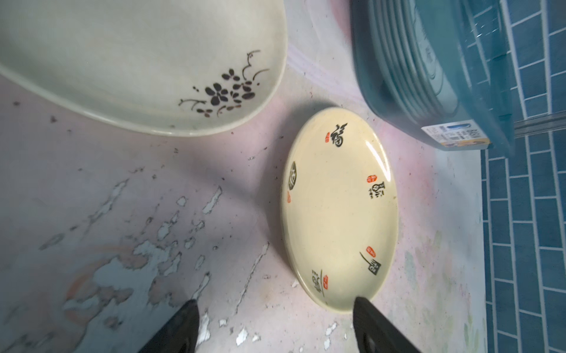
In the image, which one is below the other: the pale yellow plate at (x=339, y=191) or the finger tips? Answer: The finger tips
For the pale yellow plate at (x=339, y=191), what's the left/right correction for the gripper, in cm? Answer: Right by 5.7 centimeters
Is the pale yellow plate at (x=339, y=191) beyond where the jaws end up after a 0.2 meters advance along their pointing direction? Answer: No
